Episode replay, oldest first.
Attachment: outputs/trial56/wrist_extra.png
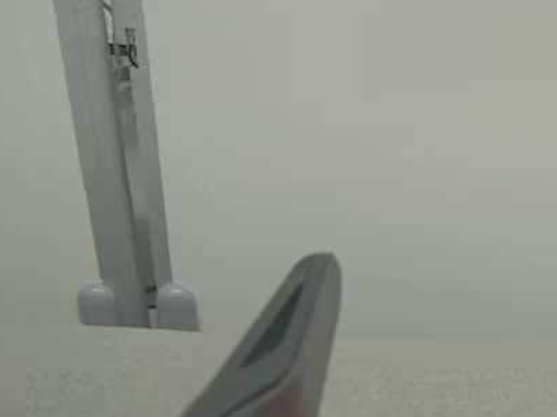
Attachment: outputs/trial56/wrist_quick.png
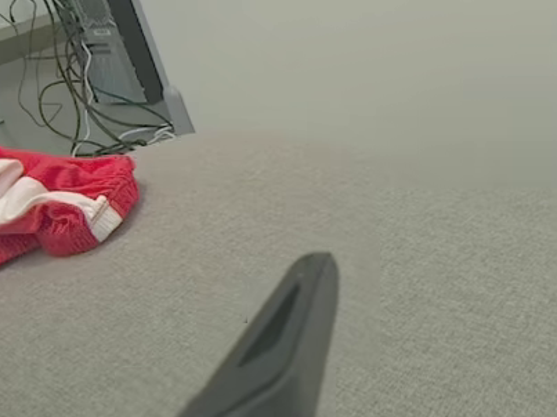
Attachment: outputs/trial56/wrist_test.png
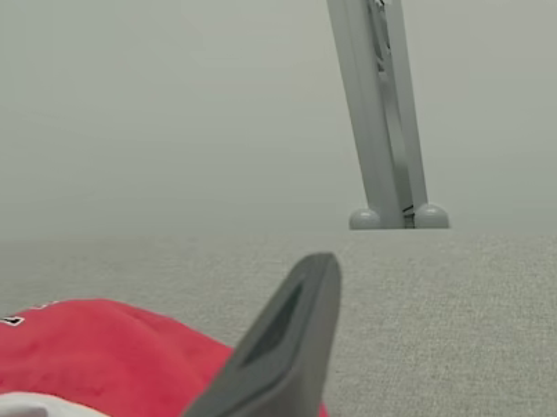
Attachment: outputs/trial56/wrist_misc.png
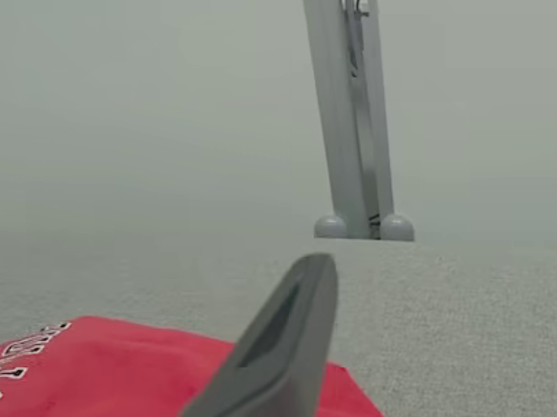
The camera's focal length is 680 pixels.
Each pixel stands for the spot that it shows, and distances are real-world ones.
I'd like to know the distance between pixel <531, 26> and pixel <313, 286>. 60.6 cm
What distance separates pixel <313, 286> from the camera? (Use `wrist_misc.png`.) 9.7 cm
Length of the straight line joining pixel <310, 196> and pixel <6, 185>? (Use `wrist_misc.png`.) 39.5 cm
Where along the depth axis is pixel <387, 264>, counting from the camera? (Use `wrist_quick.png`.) 36.5 cm
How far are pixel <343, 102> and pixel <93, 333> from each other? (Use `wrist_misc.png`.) 49.3 cm
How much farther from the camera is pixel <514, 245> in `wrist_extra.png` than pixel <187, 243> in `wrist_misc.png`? 11.9 cm
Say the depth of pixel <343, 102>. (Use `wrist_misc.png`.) 73.9 cm
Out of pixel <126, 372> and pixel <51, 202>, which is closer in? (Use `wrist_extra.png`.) pixel <126, 372>
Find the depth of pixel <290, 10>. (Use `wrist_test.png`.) 71.2 cm
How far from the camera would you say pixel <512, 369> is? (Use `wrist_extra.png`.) 39.1 cm
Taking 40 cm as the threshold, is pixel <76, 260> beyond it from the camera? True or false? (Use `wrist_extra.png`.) true
